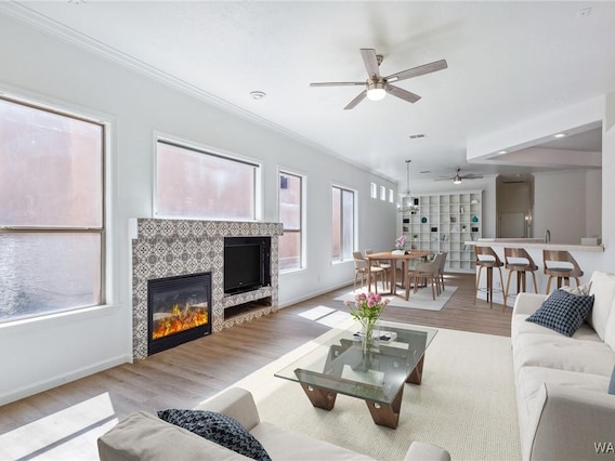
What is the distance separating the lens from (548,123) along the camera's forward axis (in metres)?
4.83

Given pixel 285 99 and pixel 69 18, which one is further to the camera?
pixel 285 99

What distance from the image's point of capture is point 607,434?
4.33 feet

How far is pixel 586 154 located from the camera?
6.74m

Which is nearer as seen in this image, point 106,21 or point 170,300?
point 106,21

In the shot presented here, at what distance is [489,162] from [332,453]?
716 centimetres

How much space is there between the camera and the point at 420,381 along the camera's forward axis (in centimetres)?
281

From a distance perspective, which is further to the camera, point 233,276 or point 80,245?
point 233,276

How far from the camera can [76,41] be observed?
293 cm

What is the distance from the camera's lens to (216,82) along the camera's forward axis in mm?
3778

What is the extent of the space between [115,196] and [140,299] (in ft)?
3.57

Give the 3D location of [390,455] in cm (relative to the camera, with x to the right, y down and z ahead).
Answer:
(49, 133, 194)

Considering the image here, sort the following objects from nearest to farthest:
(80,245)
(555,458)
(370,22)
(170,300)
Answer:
(555,458), (370,22), (80,245), (170,300)

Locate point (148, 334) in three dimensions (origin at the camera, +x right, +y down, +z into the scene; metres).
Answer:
(-1.70, 1.12, 3.52)

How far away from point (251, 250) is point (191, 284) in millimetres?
1277

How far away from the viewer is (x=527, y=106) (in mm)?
4462

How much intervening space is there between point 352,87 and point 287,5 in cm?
156

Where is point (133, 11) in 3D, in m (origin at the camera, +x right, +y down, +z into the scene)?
(-1.35, -1.70, 2.56)

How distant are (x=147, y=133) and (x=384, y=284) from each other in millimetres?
5789

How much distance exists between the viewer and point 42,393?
2.70 m

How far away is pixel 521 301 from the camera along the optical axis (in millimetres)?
3353

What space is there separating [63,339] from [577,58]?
5.43 metres

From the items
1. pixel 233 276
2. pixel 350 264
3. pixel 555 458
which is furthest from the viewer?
pixel 350 264
